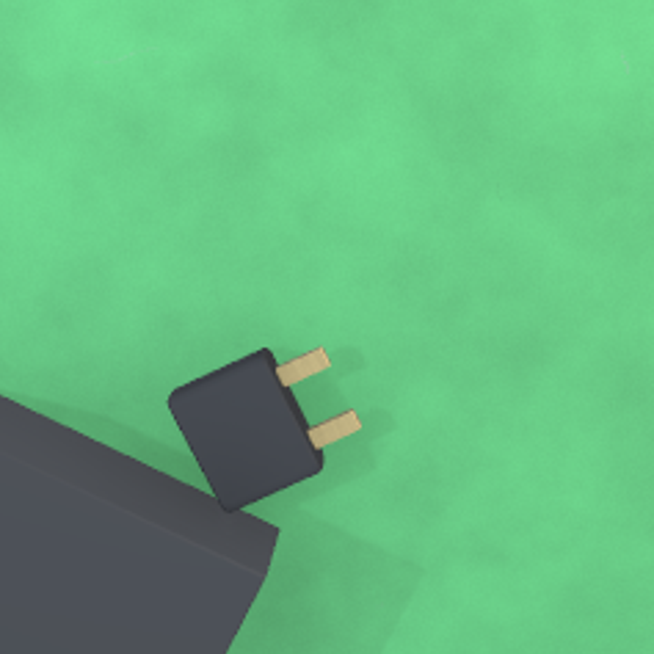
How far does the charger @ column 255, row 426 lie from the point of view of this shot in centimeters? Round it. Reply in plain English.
The charger @ column 255, row 426 appears at a camera distance of 44cm.

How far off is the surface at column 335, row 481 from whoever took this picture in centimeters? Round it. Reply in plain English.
The surface at column 335, row 481 appears at a camera distance of 46cm.

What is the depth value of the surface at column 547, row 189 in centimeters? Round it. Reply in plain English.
In this image, the depth of the surface at column 547, row 189 is roughly 44cm.

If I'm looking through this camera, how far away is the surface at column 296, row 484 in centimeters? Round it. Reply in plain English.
From the viewpoint of this photo, the surface at column 296, row 484 is 46cm away.

